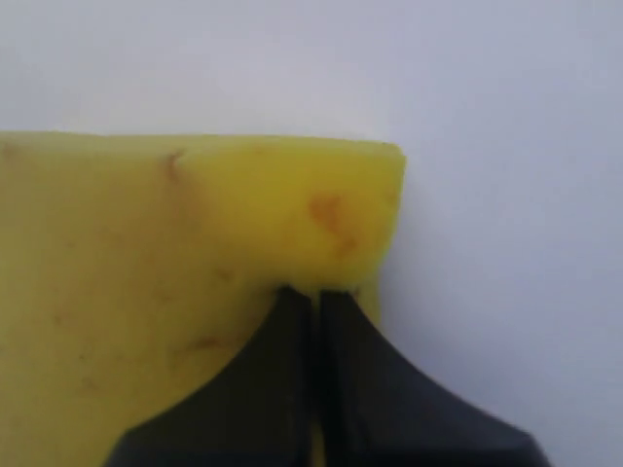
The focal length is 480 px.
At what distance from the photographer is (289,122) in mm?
154

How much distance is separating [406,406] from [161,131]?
0.407 feet

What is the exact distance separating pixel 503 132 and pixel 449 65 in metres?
0.027

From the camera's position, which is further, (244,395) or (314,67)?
(314,67)

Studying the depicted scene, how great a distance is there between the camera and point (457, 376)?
0.585 ft

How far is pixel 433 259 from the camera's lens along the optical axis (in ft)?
0.540

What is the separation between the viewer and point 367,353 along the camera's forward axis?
0.082 metres

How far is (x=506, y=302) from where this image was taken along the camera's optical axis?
6.54 inches

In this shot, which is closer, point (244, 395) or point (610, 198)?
point (244, 395)

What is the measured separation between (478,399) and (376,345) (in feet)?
0.385

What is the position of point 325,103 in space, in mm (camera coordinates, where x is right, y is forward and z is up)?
(5, 151, 34)

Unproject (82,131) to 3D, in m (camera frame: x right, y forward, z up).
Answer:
(-0.076, 0.161, 0.027)

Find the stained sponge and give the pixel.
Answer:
(147, 254)

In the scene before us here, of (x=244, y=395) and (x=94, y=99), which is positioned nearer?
(x=244, y=395)

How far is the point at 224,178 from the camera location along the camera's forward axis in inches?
4.66

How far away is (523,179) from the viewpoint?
0.153m

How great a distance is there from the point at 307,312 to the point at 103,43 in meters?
0.111

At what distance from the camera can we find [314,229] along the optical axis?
0.119 m
